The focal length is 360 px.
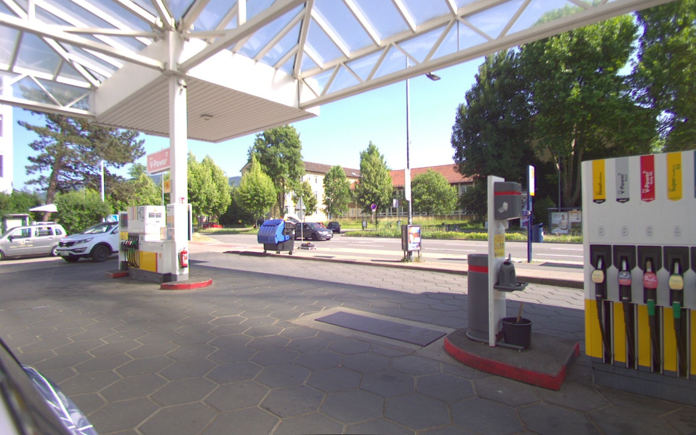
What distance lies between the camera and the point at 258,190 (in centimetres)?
4124

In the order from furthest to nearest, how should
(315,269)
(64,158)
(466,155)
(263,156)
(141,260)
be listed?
(263,156) > (466,155) > (64,158) > (315,269) > (141,260)

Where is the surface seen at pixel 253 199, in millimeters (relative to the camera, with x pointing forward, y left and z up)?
(42098, 10308, 1844)

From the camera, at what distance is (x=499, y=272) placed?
1059 cm

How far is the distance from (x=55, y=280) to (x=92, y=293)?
11.5 feet

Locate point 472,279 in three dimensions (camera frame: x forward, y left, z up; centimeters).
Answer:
(901, -325, -153)

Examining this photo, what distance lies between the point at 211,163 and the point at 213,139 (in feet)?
123

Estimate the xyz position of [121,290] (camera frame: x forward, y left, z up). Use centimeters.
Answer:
(835, 511, -167)

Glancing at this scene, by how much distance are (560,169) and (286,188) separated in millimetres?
46582

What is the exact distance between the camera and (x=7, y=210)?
19244 millimetres

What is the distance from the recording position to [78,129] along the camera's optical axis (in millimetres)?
26581

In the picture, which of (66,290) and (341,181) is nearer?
(66,290)

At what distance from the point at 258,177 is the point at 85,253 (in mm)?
28878

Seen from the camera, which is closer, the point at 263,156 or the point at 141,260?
the point at 141,260

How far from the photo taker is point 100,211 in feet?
71.3

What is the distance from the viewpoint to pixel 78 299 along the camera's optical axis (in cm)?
726

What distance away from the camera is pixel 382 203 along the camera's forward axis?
1579 inches

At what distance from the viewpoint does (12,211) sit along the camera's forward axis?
20.5 metres

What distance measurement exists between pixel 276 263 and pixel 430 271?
18.1 ft

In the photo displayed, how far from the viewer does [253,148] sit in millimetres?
70190

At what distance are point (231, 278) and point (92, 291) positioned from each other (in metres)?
3.13

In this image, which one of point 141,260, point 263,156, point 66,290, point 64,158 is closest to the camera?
point 66,290
